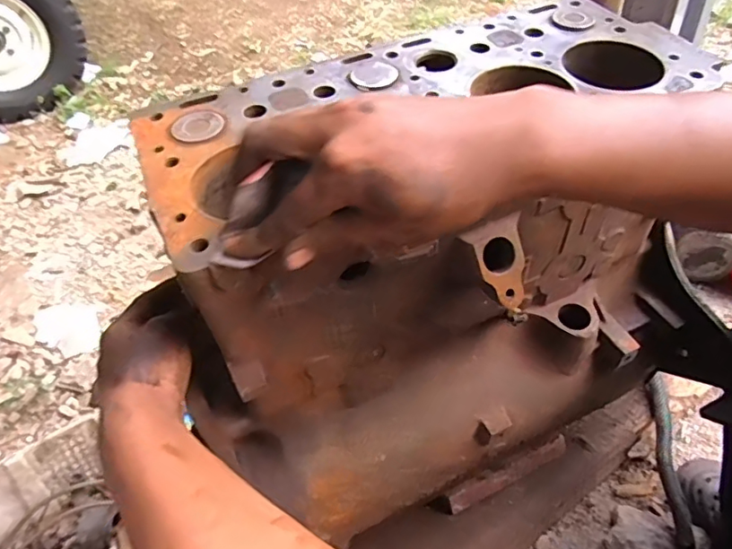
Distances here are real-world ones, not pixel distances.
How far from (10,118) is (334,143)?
262.0 centimetres

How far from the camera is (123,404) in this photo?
339mm

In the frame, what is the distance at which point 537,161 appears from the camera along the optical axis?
25.4 cm

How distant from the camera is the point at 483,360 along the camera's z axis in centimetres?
52.9

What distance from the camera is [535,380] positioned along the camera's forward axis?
1.776 ft

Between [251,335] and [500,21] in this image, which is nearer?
[251,335]

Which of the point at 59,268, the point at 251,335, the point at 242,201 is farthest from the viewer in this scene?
the point at 59,268

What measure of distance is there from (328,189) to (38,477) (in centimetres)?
110.4

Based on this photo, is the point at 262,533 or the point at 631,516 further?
the point at 631,516

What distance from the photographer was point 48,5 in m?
2.213

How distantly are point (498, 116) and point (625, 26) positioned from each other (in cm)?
27.0

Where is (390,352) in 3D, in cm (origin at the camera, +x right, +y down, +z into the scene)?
(2.2, 6.7, 45.7)

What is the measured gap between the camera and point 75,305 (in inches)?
66.74

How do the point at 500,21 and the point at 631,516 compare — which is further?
the point at 631,516

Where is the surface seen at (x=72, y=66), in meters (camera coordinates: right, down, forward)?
(-1.319, -0.940, 2.436)

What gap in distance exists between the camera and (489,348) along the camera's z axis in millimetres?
529

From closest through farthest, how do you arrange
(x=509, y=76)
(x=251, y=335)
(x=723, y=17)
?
(x=251, y=335), (x=509, y=76), (x=723, y=17)

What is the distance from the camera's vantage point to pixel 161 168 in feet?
1.183

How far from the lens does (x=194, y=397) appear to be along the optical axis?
0.426 metres

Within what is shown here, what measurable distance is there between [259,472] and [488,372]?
0.777ft

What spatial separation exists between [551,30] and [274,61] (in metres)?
2.373

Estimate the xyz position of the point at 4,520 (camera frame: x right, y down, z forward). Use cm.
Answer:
(-67.6, 46.1, 104.5)

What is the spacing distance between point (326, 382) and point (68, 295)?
5.104ft
